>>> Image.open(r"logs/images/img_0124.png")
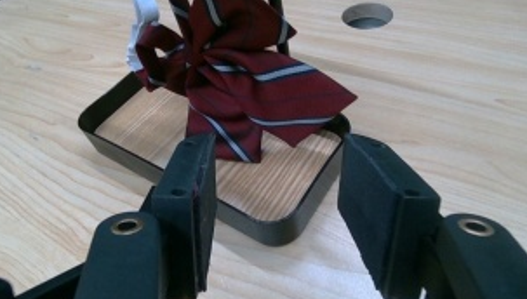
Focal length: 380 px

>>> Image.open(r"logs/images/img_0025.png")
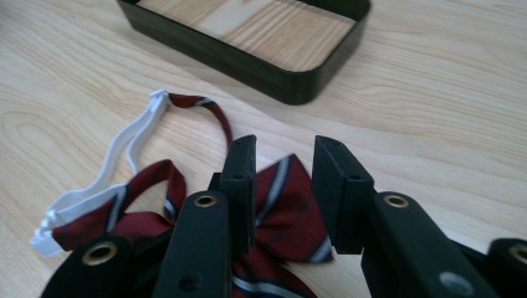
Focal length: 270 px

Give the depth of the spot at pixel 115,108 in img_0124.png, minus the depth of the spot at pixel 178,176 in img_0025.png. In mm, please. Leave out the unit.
164
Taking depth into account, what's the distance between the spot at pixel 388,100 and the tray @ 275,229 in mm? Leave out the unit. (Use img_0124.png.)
151
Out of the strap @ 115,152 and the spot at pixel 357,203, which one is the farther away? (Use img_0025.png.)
strap @ 115,152
